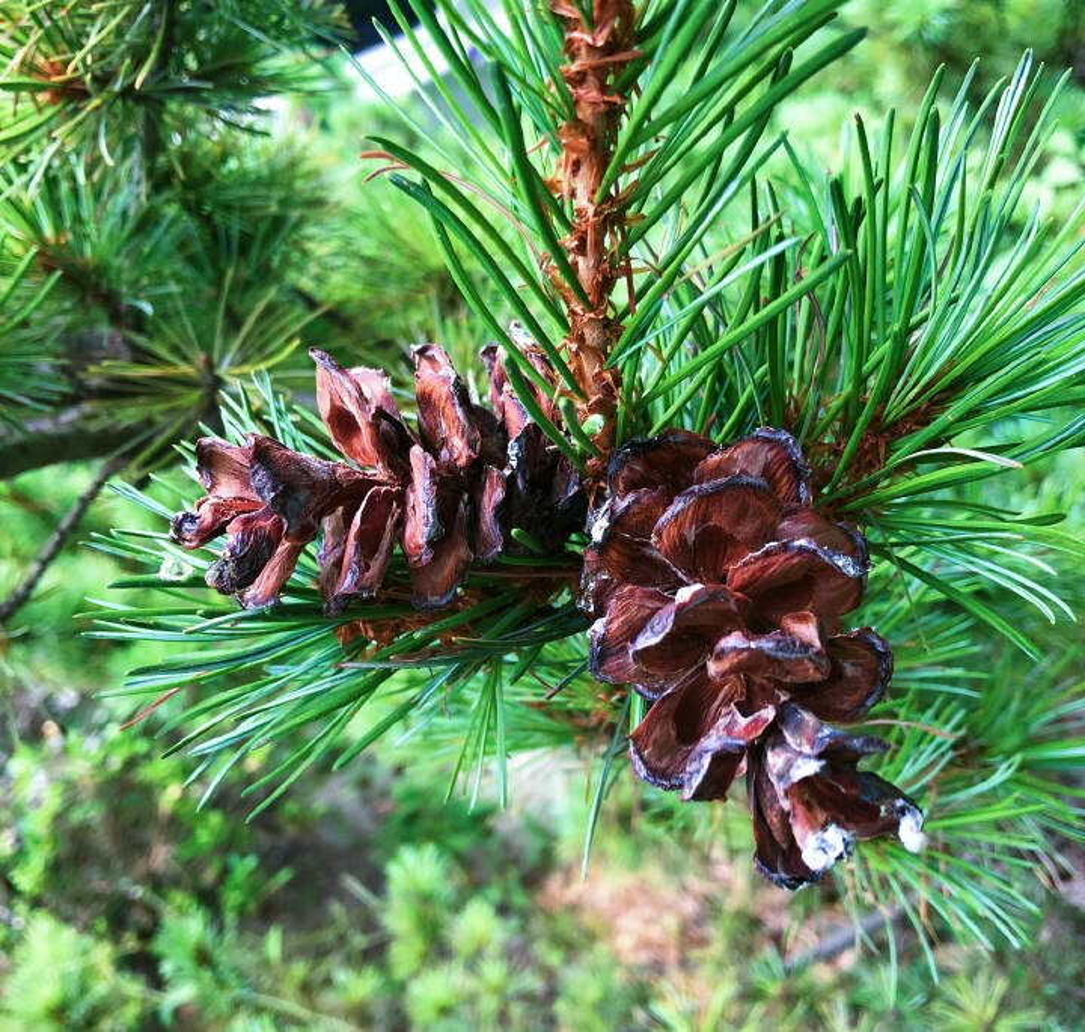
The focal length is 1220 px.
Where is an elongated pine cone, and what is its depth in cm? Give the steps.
Pixel: (742, 642)
Opposite edges: (660, 434), (832, 864)
Span in the image = sqrt((832 - 660)^2 + (864 - 434)^2) = 463 px
Physical span: about 6.0 cm
Distance from the camera = focal length * physical span / span in the image = 1220 * 6.0 / 463 = 15.8 cm
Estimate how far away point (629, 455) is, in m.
0.16
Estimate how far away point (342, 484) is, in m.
0.17
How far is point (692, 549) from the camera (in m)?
0.16
